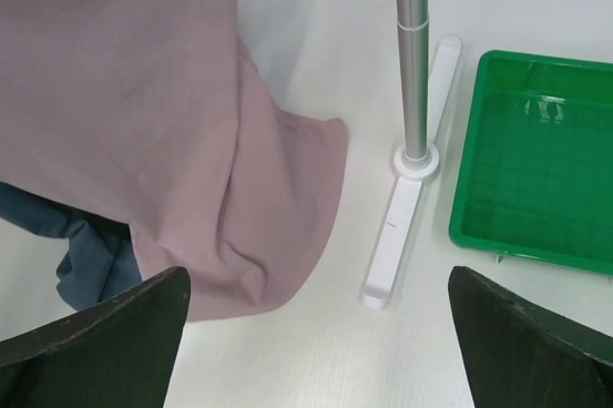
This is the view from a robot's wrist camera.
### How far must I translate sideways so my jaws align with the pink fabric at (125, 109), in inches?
It comes to 8 inches left.

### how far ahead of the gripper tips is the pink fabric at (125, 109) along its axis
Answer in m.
Still 0.28 meters.

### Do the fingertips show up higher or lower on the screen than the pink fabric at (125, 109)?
The fingertips are lower in the photo.

